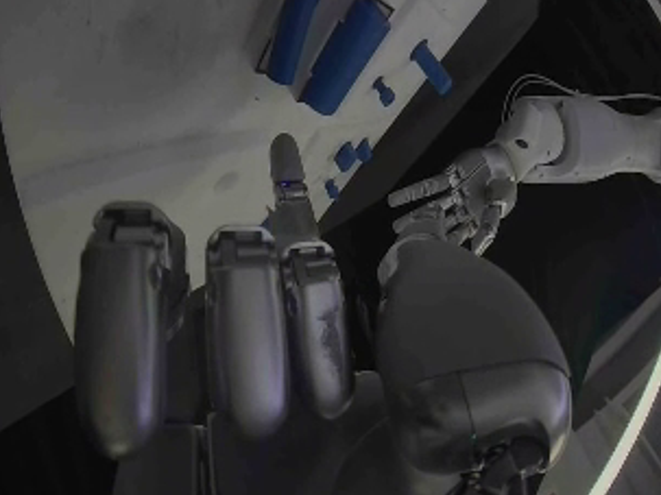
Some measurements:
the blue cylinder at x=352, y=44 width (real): 1.0 in
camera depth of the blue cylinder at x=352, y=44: 6.6 in
